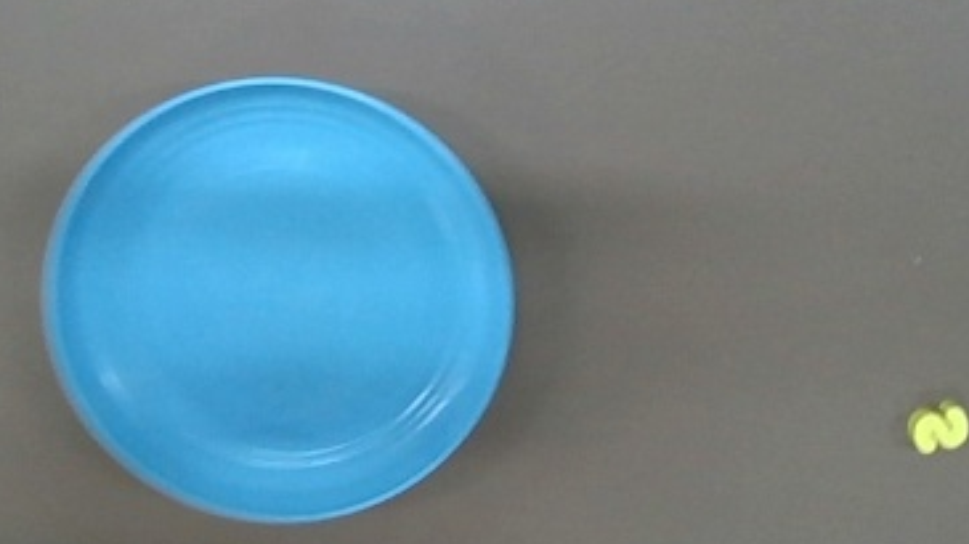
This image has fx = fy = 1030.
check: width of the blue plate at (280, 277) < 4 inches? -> no
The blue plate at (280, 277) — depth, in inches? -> 17.7
